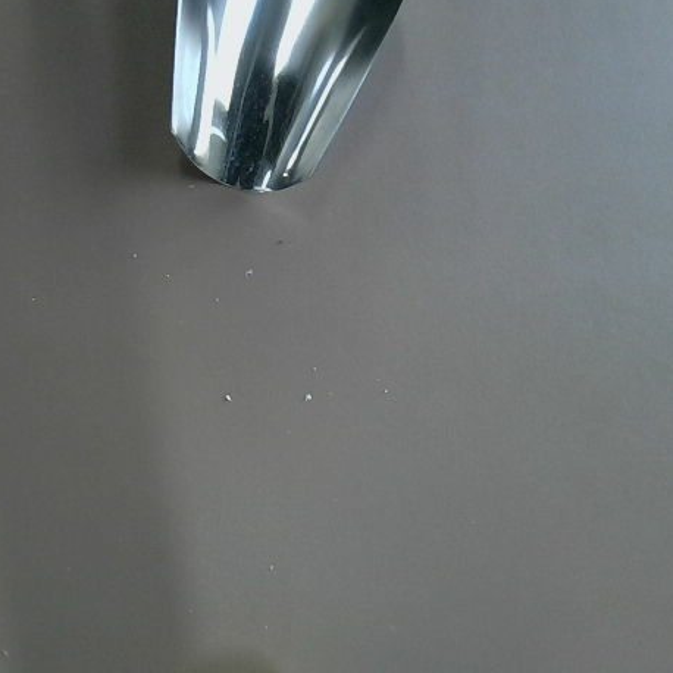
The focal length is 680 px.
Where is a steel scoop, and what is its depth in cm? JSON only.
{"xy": [274, 72], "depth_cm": 30.4}
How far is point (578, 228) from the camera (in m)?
0.327
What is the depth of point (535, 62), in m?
0.323
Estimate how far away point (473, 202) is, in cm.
32.7
